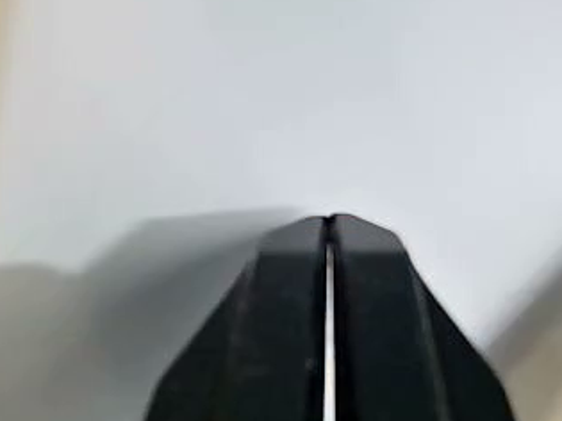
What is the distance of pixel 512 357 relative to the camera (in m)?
0.113

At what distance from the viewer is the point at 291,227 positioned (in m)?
0.092

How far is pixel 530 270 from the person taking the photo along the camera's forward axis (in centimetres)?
11.9

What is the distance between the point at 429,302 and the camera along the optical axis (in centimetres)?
7.2

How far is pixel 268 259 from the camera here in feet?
0.267

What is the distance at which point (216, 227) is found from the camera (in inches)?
3.60

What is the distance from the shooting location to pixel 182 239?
89 millimetres

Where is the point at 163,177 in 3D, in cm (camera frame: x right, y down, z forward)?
(-1.9, -0.5, 9.0)

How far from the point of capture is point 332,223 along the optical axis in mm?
93

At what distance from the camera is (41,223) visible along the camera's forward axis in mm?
80
